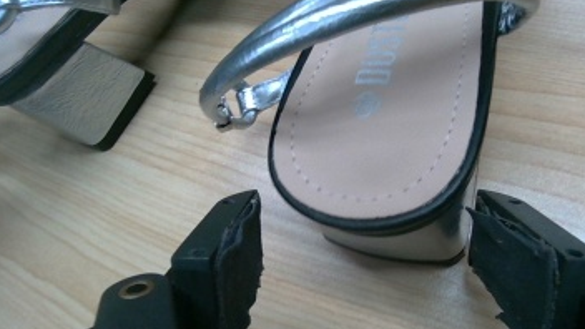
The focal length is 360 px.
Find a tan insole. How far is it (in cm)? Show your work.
Location: (378, 117)
Edges: (287, 103), (474, 113)
Apparent size = √((474 - 287)² + (113 - 103)²) = 187 px
Real size ≈ 5.0 cm
Depth = focal length × real size / apparent size = 360 × 5.0 / 187 = 9.6 cm
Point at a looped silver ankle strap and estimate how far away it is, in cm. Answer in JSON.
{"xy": [319, 17], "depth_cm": 7.8}
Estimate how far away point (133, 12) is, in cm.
22.9
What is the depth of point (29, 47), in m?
0.145
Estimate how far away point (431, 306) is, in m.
0.116
